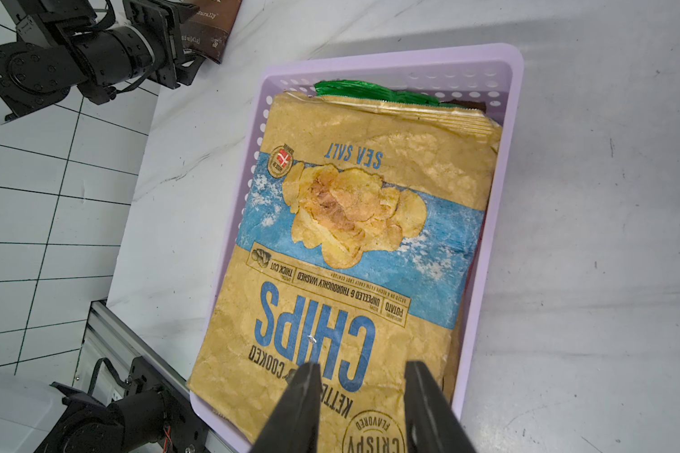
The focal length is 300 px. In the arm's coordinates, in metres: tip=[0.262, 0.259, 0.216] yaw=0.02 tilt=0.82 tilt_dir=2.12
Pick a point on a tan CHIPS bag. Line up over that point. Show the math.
Tan CHIPS bag: pixel (344, 283)
Going straight down, the gripper lands at: (456, 324)
Offset right in the image ≈ -0.085 m
Offset up in the image ≈ 0.026 m
Image right, in the arm's axes = (cos(yaw), sin(yaw)) = (cos(0.02), sin(0.02)) = (1.000, 0.020)
Image up, in the arm's axes = (-sin(yaw), cos(yaw)) = (-0.020, 1.000)
Move = offset right × image right + offset up × image up = -0.085 × (1.000, 0.020) + 0.026 × (-0.020, 1.000) = (-0.086, 0.024) m
Goal = tip + move = (0.262, 0.259) + (-0.086, 0.024) = (0.176, 0.283) m
Distance to move = √((-0.086)² + 0.024²) = 0.089 m
Lined up to begin with (within 0.02 m)? 0.089 ≥ 0.02, so no
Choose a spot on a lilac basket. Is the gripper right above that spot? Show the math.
Lilac basket: pixel (474, 72)
Going straight down, the gripper lands at: (456, 324)
Offset right in the image ≈ 0.025 m
Offset up in the image ≈ 0.171 m
Image right, in the arm's axes = (cos(yaw), sin(yaw)) = (cos(0.02), sin(0.02)) = (1.000, 0.020)
Image up, in the arm's axes = (-sin(yaw), cos(yaw)) = (-0.020, 1.000)
Move = offset right × image right + offset up × image up = 0.025 × (1.000, 0.020) + 0.171 × (-0.020, 1.000) = (0.022, 0.172) m
Goal = tip + move = (0.262, 0.259) + (0.022, 0.172) = (0.284, 0.431) m
Distance to move = √(0.022² + 0.172²) = 0.173 m
Lined up (within 0.02 m)? 0.173 ≥ 0.02, so no
